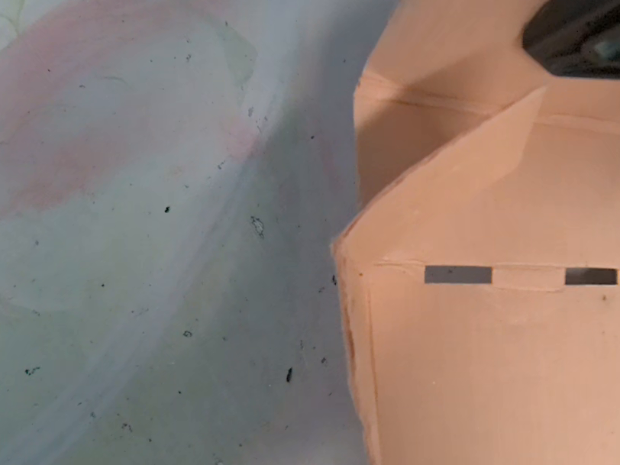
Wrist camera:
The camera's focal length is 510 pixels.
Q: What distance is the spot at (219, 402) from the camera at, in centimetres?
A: 19.6
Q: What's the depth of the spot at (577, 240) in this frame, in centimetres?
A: 13.6
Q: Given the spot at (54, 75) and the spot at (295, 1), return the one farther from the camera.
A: spot at (54, 75)
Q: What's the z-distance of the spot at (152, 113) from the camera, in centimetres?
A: 23.1
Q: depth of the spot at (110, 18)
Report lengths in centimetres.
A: 24.7
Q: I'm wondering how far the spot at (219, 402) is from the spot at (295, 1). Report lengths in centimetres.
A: 14.7
